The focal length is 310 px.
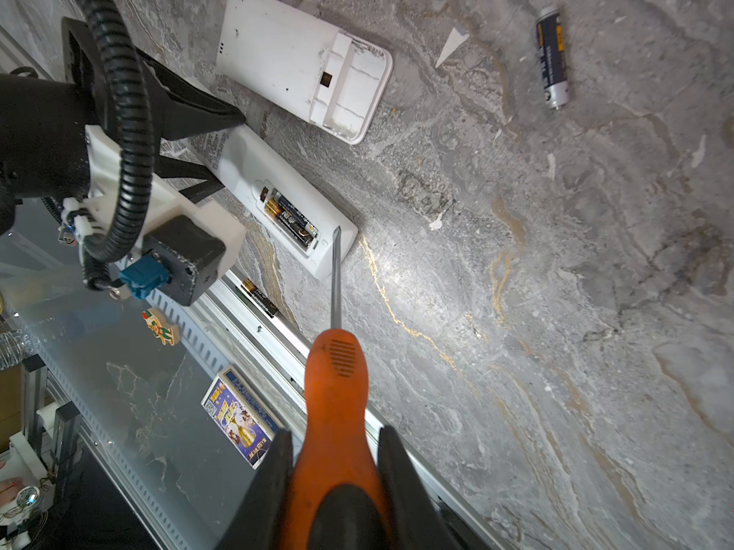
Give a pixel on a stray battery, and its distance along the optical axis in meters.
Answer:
(260,297), 0.275 meters

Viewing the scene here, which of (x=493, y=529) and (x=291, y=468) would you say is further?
(x=493, y=529)

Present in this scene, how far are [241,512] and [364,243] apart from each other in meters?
0.182

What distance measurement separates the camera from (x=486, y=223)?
19.6 centimetres

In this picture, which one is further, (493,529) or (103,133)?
(493,529)

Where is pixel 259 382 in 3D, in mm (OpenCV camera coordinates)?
(-112, 103, 306)

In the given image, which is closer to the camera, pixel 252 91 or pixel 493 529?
pixel 252 91

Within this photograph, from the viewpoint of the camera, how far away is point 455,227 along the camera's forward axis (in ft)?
0.665

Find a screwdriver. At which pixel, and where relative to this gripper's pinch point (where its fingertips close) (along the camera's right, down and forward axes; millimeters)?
(335, 381), offset (2, -18, 2)

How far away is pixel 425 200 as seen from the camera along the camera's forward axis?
0.204 meters

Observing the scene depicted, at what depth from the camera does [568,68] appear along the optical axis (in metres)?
0.164

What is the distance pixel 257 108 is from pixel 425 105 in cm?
13.1

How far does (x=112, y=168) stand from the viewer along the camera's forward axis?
0.467 feet

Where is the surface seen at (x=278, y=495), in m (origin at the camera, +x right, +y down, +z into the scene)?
(-0.020, 0.047, 0.068)

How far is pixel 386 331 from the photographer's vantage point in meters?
0.240

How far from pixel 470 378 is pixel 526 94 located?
16.7 centimetres

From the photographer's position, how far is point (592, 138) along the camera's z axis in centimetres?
16.9

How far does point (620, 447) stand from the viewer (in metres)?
0.203

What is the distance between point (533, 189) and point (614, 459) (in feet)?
0.526
